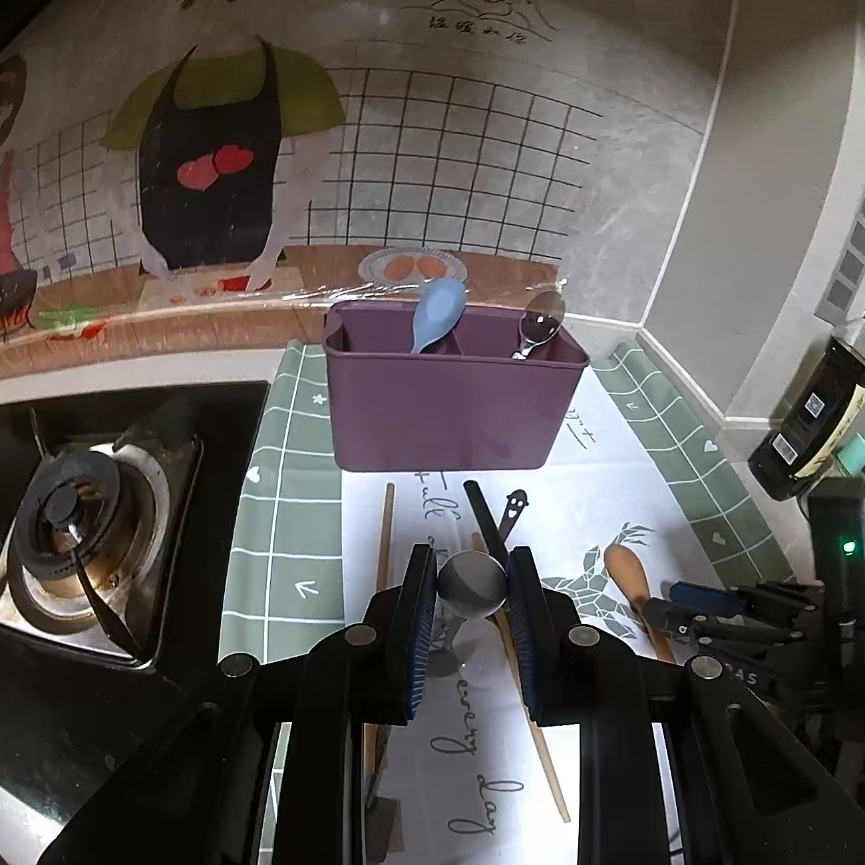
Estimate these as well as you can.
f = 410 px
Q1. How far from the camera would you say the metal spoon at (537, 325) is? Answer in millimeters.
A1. 327 millimeters

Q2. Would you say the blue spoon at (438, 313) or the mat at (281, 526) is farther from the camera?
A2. The blue spoon

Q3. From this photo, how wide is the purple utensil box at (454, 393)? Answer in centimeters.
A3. 12.1 centimeters

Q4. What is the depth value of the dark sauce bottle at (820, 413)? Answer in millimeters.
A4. 317 millimeters

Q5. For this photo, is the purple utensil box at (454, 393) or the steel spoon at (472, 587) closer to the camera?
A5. The steel spoon

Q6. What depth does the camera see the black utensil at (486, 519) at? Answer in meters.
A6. 0.306 meters

